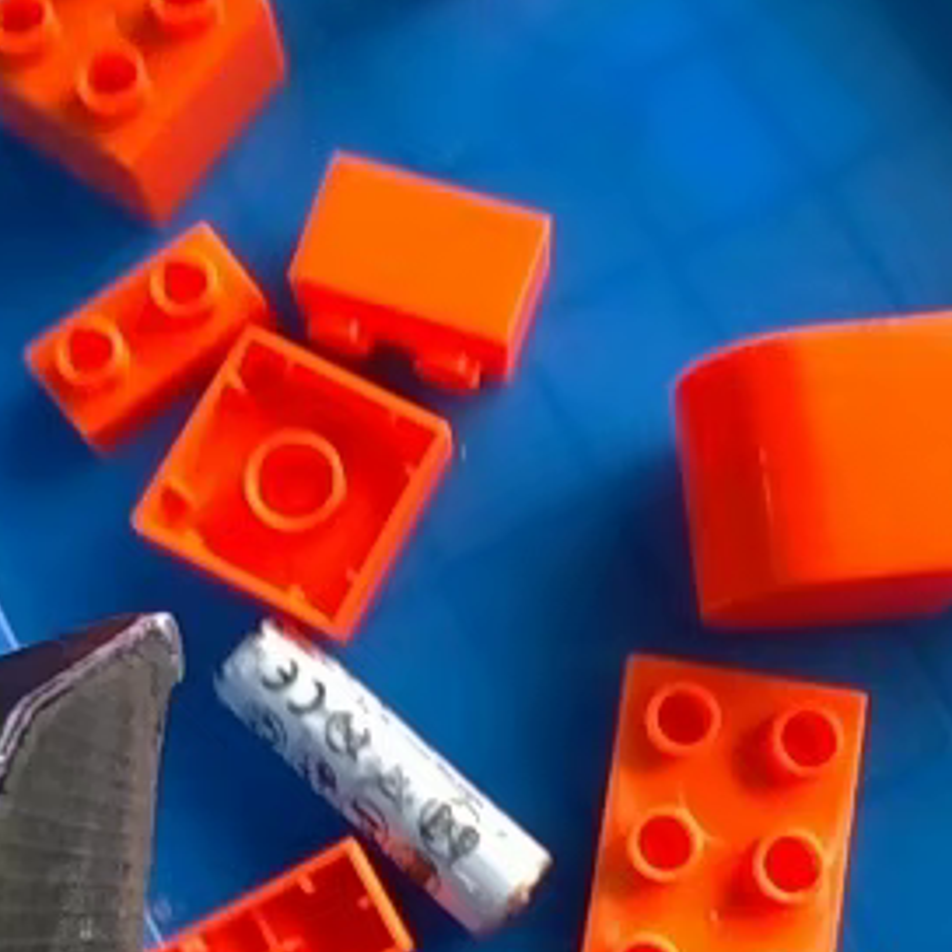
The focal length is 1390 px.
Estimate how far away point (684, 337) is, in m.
0.19
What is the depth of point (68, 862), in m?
0.08
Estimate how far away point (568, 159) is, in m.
0.20
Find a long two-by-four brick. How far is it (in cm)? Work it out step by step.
Location: (708, 918)
Edge pixels: (589, 907), (838, 946)
Span in the image = √((838 - 589)² + (946 - 907)²) = 252 px
True span ≈ 3.0 cm
Distance = focal length · true span / span in the image = 1390 · 3.0 / 252 = 16.5 cm
